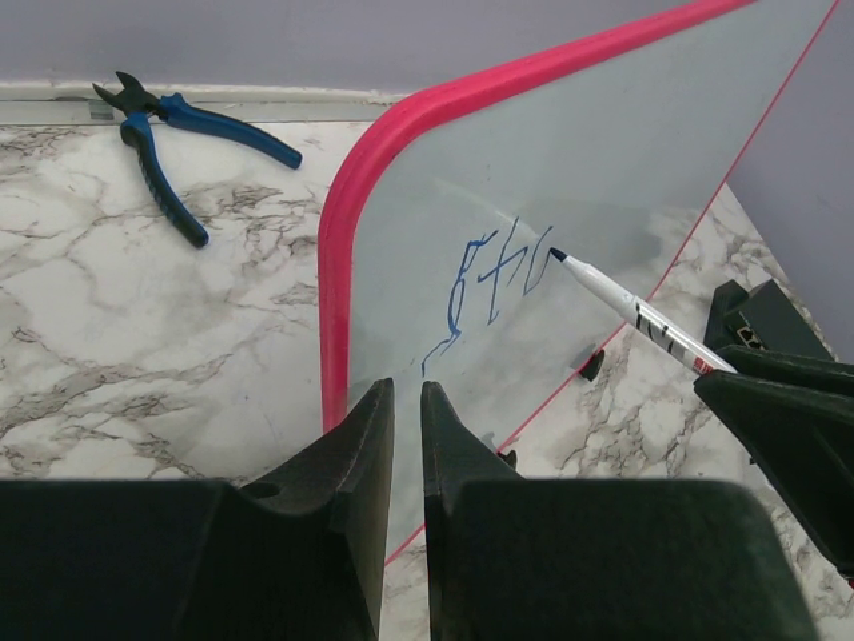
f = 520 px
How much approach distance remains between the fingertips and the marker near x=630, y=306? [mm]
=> 49
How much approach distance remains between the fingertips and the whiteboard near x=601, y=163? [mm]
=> 79
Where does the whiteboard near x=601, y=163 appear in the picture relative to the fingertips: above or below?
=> Above.
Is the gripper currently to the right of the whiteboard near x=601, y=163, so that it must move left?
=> No.
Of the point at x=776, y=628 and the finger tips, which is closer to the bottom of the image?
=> The point at x=776, y=628.
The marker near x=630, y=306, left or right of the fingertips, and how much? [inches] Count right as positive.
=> 3
